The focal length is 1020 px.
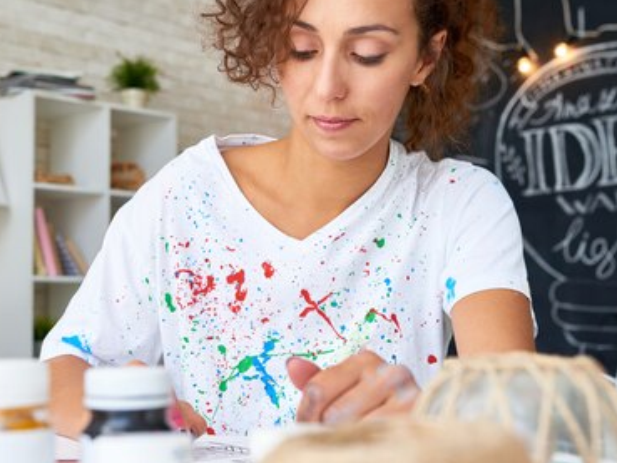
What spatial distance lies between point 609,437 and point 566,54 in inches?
177

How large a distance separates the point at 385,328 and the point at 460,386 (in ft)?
2.78

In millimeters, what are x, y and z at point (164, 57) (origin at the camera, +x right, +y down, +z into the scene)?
(-689, -833, 4834)

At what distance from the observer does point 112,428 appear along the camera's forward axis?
542 mm

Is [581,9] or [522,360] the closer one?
[522,360]

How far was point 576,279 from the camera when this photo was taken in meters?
4.69

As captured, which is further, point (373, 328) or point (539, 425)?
point (373, 328)

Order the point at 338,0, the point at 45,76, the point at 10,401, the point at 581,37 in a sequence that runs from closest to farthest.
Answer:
the point at 10,401 → the point at 338,0 → the point at 45,76 → the point at 581,37

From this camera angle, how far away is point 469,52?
1.64 meters

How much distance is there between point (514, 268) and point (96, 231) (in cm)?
297

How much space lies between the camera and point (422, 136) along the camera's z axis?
1690 mm

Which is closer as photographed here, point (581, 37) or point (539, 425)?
point (539, 425)

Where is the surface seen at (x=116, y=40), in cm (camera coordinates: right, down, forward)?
(-88, -88, 463)

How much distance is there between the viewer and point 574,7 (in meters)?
4.84

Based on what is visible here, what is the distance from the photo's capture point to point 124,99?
4.31 m

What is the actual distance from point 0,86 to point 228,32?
2564mm

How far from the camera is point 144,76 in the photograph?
4374 mm

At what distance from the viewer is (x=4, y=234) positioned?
3890mm

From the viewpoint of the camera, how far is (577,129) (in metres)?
4.77

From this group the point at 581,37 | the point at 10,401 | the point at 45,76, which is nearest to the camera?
the point at 10,401

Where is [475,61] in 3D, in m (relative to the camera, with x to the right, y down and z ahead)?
(0.27, -0.28, 1.67)

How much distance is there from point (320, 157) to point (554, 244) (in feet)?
11.3

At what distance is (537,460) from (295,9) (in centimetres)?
97
